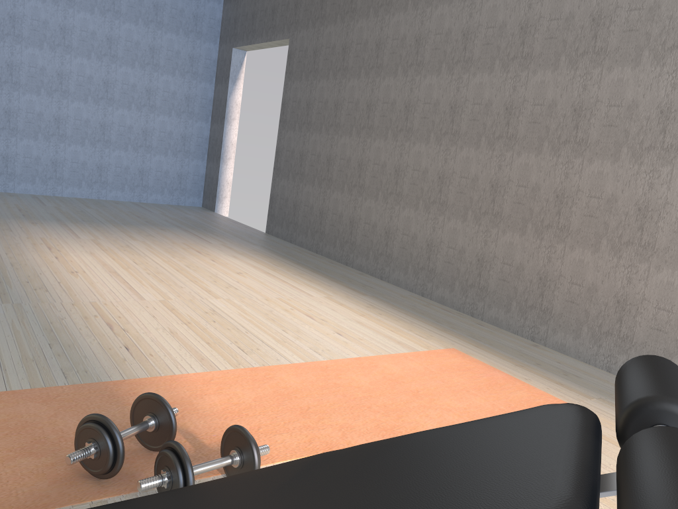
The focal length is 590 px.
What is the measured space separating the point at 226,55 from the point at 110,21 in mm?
1378

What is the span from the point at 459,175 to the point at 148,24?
16.0ft

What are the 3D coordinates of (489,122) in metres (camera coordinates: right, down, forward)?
(1.00, -0.88, 3.90)

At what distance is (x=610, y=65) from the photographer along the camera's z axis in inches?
126

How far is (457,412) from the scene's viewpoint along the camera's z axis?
7.70ft

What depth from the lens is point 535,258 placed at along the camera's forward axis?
3574 mm

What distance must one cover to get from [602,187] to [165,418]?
2.62 metres

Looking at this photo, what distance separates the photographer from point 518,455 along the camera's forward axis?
598 mm

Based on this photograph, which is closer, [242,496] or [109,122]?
[242,496]

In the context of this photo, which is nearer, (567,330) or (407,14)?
(567,330)

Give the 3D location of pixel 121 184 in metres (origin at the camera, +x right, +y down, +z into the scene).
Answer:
(-2.71, -0.87, 7.31)

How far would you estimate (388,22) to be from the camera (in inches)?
188

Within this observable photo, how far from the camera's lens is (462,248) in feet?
13.3

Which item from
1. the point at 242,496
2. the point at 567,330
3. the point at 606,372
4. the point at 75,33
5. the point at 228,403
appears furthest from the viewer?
the point at 75,33

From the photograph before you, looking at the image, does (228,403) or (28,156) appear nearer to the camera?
(228,403)

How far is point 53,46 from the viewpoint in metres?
6.58

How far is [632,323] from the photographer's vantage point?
10.1ft

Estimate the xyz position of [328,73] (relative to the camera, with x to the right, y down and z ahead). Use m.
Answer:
(-0.10, -1.69, 5.49)

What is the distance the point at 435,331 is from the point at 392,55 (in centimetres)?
240

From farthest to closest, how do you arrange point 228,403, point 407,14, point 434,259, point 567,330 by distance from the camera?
point 407,14 → point 434,259 → point 567,330 → point 228,403

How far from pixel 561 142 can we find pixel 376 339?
1.60 meters

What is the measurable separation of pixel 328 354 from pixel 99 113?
5471 millimetres

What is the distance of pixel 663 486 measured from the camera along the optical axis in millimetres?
404
